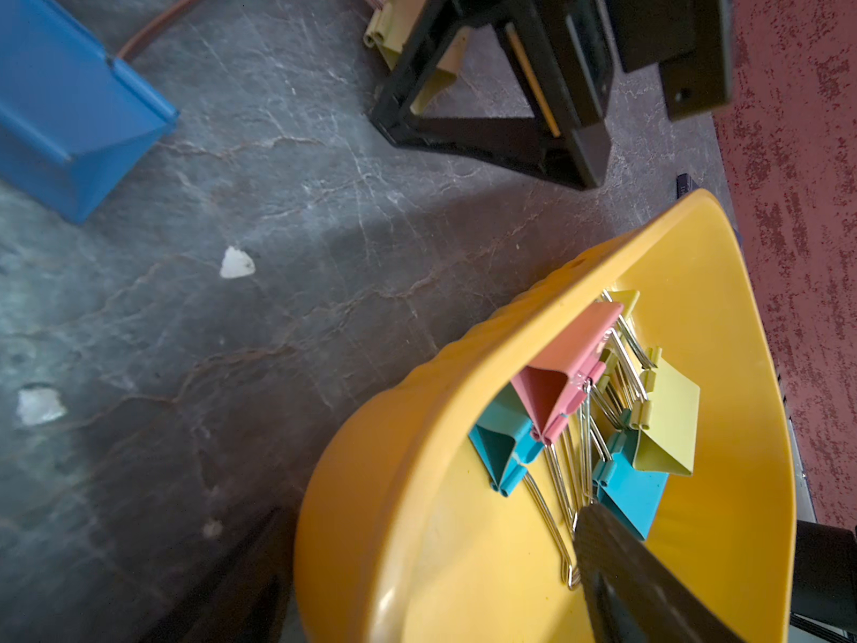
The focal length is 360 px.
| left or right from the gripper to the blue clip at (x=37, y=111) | left |
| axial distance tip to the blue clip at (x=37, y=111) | 1 cm |
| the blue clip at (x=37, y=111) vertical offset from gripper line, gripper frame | up 9 cm |
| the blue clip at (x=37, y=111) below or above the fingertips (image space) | above |
